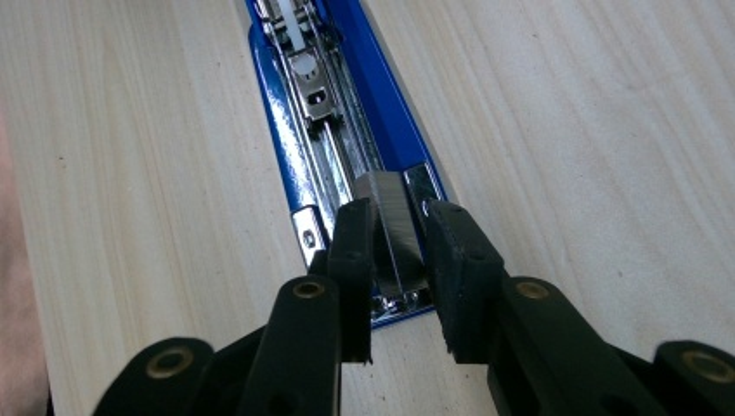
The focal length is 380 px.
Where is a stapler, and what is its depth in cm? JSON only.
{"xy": [351, 146], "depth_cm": 12.5}
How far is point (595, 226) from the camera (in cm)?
13.1
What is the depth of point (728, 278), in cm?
12.2
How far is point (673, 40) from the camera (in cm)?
13.2
